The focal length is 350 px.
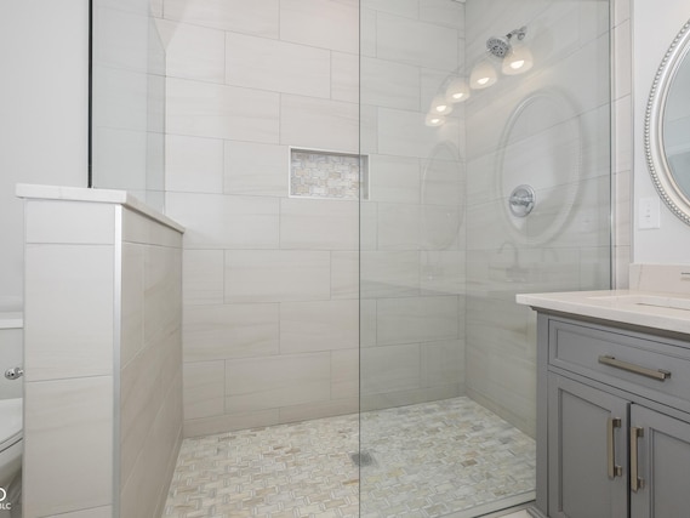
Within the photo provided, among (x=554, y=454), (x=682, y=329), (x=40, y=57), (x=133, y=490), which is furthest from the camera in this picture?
(x=40, y=57)

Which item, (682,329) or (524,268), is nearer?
(682,329)

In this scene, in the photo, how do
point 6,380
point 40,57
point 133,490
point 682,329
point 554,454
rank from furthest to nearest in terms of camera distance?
point 40,57 > point 6,380 > point 554,454 > point 133,490 > point 682,329

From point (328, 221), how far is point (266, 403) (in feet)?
3.89

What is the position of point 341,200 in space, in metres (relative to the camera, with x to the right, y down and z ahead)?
(-0.02, -0.37, 2.27)

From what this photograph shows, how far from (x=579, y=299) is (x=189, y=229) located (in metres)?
1.91

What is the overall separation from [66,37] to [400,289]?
2060mm

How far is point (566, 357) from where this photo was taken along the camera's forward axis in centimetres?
119

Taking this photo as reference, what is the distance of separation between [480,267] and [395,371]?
554 mm

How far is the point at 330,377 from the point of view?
2253 mm

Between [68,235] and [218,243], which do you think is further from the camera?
[218,243]

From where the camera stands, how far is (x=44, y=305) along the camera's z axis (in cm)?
85

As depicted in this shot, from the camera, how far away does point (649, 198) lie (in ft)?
4.78

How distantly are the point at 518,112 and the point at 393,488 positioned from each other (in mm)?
1616

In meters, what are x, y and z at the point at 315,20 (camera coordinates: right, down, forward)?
(-0.18, -1.50, 2.20)

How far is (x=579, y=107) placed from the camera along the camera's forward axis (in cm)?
159

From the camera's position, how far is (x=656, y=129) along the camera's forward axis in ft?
4.66

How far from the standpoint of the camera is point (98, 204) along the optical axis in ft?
2.87

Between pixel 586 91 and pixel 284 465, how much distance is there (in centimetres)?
228

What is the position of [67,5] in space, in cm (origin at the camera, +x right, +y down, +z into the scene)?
(-139, -127, 177)

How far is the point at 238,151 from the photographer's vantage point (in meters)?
2.09

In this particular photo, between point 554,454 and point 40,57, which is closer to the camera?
point 554,454

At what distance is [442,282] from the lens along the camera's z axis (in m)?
1.40
